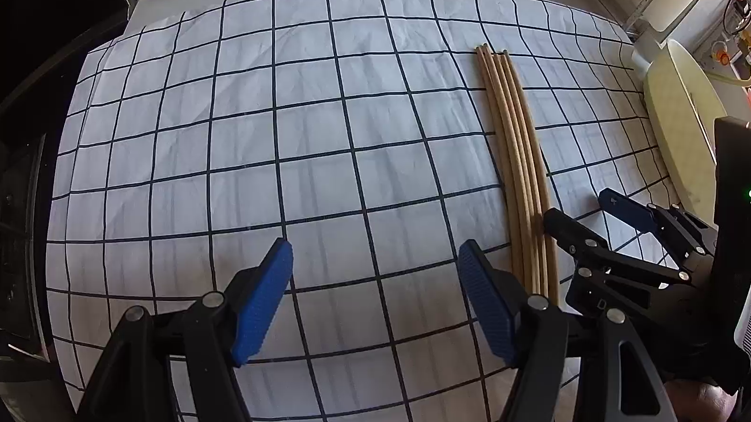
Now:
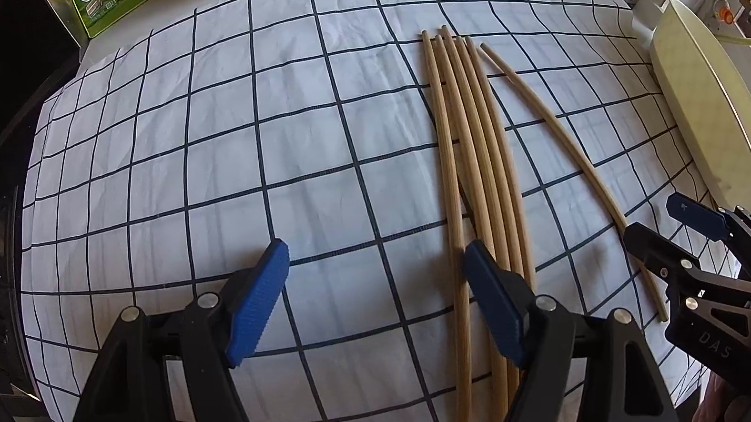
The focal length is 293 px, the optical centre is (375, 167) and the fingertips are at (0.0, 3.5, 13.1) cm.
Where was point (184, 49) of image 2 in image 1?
[264, 24]
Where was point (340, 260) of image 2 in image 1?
[415, 209]
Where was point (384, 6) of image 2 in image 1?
[440, 19]
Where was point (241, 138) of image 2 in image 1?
[330, 108]
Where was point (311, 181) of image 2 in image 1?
[391, 149]
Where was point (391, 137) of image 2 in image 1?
[449, 124]
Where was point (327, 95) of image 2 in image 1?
[400, 85]
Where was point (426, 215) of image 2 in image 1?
[475, 184]
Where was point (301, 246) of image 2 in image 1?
[382, 197]
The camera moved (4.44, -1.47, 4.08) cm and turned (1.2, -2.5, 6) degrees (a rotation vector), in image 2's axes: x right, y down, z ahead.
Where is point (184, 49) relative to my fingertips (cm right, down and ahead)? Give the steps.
Match in image 1: (264, 24)
Lens distortion: too large to triangulate
Depth ≈ 15.8 cm
Right of the camera ≈ -13.2 cm
Down from the camera ≈ -8.2 cm
From the fingertips = (right, down, depth) - fingertips = (-13.2, -8.2, 15.8) - (0.0, 3.5, 13.1) = (-13.2, -11.7, 2.7) cm
Between the fingers? no
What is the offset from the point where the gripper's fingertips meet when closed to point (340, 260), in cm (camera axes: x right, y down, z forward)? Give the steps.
Match in image 1: (415, 209)
Lens distortion: small
Without the rotation = (415, 209) rotated by (-1.2, 2.5, -6) degrees = (433, 210)
Shift in x = 433 - 340 = 93 px
Pixels from centre = 433 - 375 = 58 px
Depth = (focal length · move right - pixels from centre · move ahead) / shift = (293 · 4.44 - 58 · 4.08) / 93 = (1300.92 - 236.64) / 93 = 1064.28 / 93 = 11.4 cm
Right of the camera = (x - centre x) · depth / focal length = (340 - 375) · 11.4 / 293 = -1.4 cm
Down from the camera = (y - centre y) · depth / focal length = (260 - 167) · 11.4 / 293 = 3.6 cm
From the fingertips = (right, down, depth) - fingertips = (-1.4, 3.6, 11.4) - (0.0, 3.5, 13.1) = (-1.4, 0.1, -1.7) cm
Between the fingers? yes
